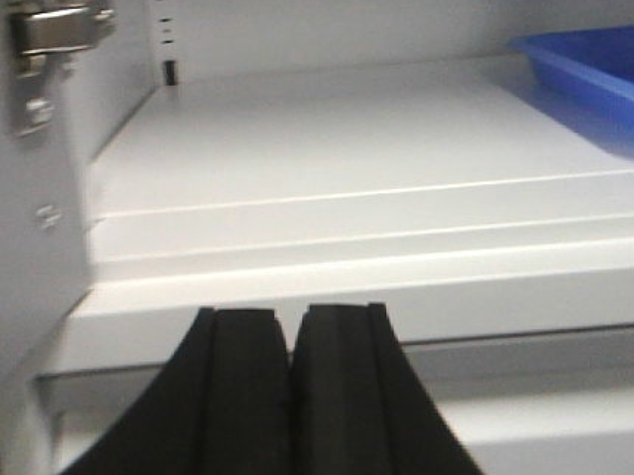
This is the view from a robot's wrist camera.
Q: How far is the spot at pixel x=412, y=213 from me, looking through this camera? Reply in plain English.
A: By my estimate, the spot at pixel x=412, y=213 is 32.8 centimeters from the camera.
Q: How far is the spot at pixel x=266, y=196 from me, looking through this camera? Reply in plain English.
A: By my estimate, the spot at pixel x=266, y=196 is 36.1 centimeters from the camera.
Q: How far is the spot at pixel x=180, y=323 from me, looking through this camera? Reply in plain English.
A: By my estimate, the spot at pixel x=180, y=323 is 27.9 centimeters from the camera.
